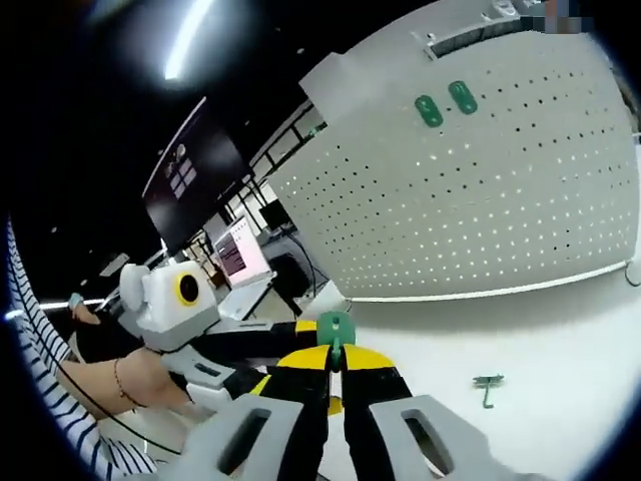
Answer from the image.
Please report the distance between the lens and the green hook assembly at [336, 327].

12.9 cm

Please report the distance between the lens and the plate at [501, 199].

21.4 cm

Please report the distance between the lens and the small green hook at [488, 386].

17.0 cm

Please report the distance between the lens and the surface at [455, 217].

27.3 cm

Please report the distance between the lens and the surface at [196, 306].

14.4 cm

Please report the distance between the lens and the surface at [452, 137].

21.2 cm

